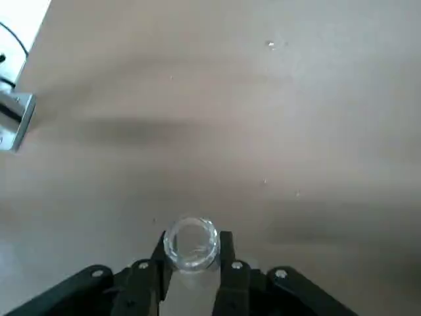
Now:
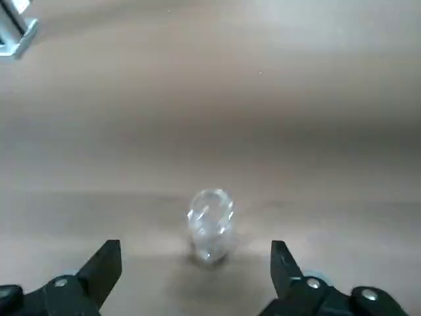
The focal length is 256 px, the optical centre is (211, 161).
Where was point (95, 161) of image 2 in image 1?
hidden
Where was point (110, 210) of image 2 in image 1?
out of view
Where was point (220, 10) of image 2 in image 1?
[227, 79]
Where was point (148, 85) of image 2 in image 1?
[144, 197]
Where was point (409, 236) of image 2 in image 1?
out of view
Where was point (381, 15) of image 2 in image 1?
out of view
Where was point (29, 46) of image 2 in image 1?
[28, 130]
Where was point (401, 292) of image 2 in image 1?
out of view
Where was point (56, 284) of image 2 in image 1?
on the gripper
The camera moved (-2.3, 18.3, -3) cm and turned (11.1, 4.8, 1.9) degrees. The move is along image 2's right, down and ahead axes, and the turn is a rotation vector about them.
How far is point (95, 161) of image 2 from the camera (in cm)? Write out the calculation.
Same point in image 1: hidden, so can't triangulate
Estimated depth ≈ 23.8 cm
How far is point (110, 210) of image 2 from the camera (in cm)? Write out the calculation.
Same point in image 1: out of view, so can't triangulate
Estimated depth ≈ 21.2 cm
